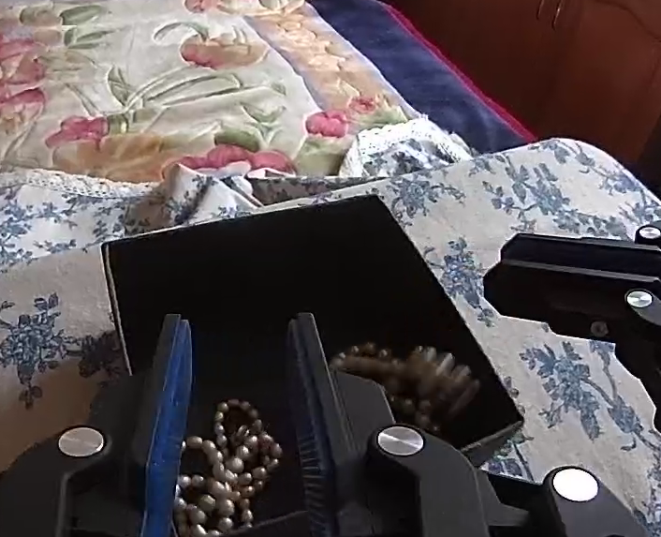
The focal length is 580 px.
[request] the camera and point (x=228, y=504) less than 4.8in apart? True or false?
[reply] false
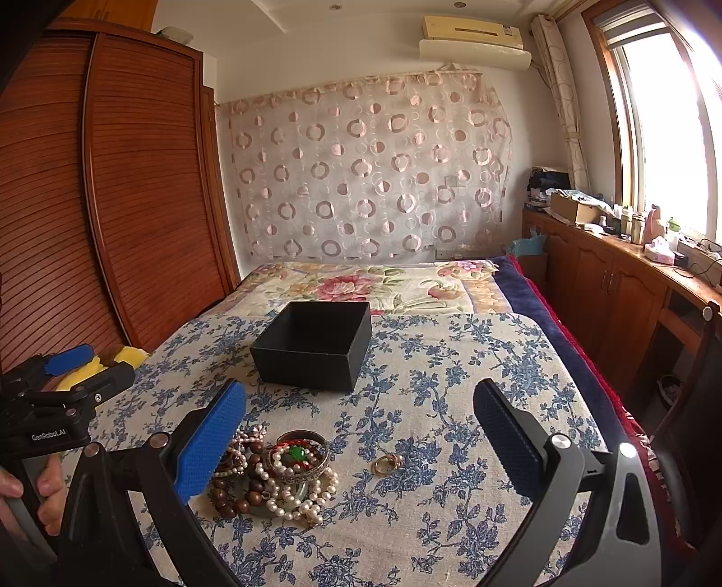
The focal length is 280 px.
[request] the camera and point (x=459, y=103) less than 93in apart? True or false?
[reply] true
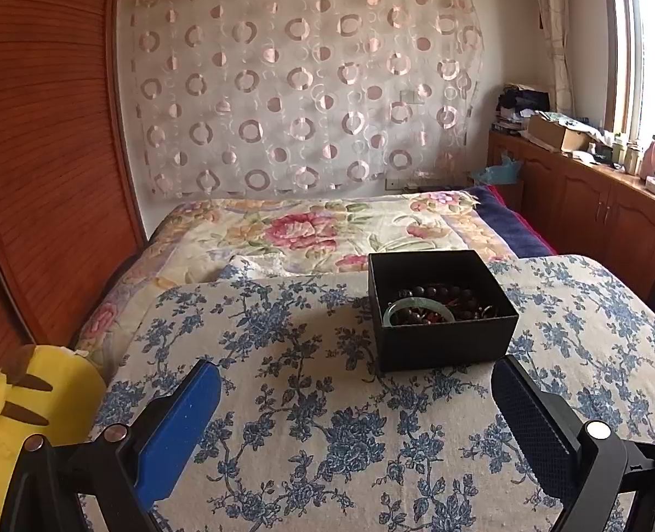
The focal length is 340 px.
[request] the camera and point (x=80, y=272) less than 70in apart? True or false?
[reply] true
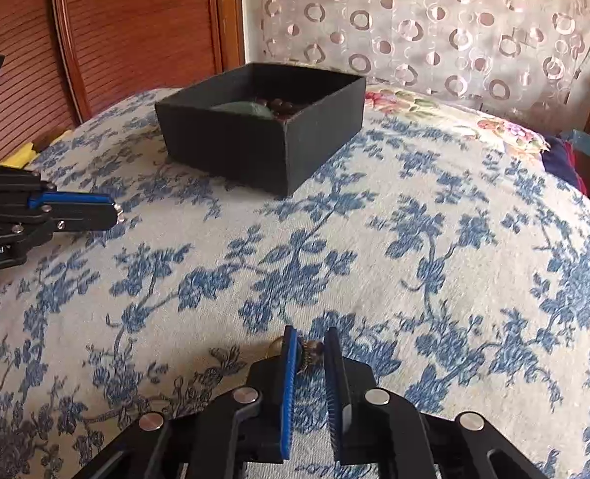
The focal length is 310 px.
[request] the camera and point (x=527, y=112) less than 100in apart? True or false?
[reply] true
